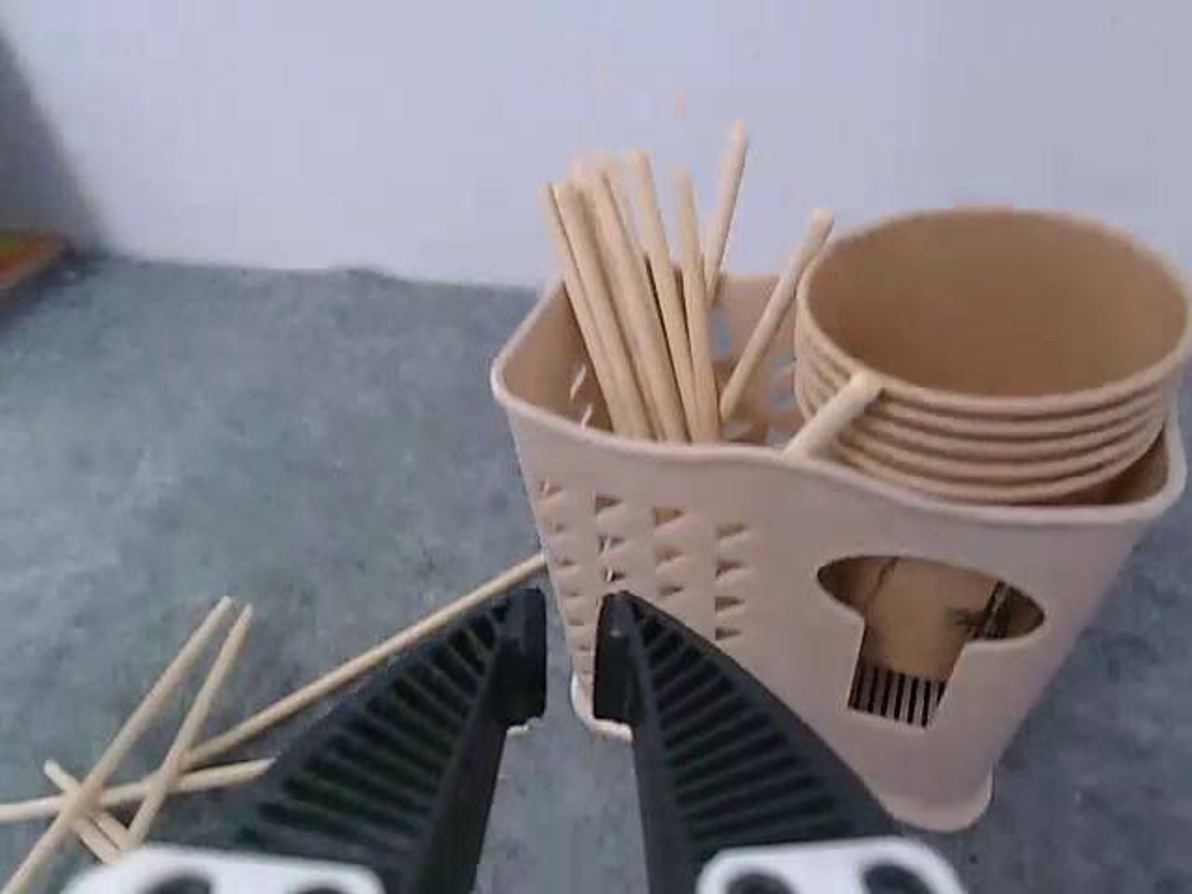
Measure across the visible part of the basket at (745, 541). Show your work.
Physical size ≈ 13.7 cm
Opposite edges: (527, 492), (1081, 627)
Apparent size = √((1081 − 527)² + (627 − 492)²) = 570 px
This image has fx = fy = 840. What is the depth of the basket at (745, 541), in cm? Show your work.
Depth = focal length × physical size ÷ apparent size = 840 × 13.7 ÷ 570 = 20.2 cm
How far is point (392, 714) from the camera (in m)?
0.098
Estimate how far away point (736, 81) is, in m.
0.414
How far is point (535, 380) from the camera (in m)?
0.225
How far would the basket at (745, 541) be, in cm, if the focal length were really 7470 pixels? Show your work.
Depth = focal length × physical size ÷ apparent size = 7470 × 13.7 ÷ 570 = 179.5 cm
